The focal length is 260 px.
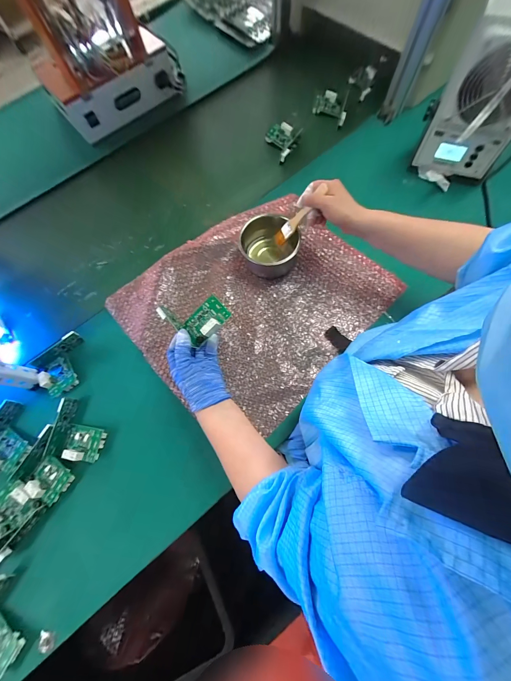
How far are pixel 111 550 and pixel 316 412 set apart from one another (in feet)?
1.385

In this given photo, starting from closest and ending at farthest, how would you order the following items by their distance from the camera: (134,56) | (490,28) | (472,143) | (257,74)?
(490,28)
(472,143)
(134,56)
(257,74)

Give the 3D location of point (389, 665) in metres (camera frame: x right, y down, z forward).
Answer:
(0.073, 0.177, 0.140)

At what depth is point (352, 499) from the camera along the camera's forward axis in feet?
0.618

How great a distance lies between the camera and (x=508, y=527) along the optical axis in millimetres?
119

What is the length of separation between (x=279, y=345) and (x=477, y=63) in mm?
547

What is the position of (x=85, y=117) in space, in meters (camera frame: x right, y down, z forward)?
(-0.440, -0.576, 0.662)

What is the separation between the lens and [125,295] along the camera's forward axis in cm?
55.7

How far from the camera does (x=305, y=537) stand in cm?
23.4

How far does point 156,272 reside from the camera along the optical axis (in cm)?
55.4

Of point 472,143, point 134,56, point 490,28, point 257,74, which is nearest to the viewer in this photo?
point 490,28

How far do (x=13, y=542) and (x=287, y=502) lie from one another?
463 mm

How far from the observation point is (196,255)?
556mm

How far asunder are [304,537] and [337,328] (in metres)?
0.361

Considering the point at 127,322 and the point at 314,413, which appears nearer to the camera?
the point at 314,413

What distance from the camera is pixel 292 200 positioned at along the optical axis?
0.565m

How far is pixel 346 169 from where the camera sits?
0.701m

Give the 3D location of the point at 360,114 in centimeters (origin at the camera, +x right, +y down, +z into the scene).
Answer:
(25.0, -54.1, 61.3)

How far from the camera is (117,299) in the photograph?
55.5 centimetres

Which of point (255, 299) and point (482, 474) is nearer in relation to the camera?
point (482, 474)

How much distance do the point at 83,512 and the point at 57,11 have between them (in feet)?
3.475

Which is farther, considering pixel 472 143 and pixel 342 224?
pixel 472 143

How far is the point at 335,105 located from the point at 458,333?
0.723m
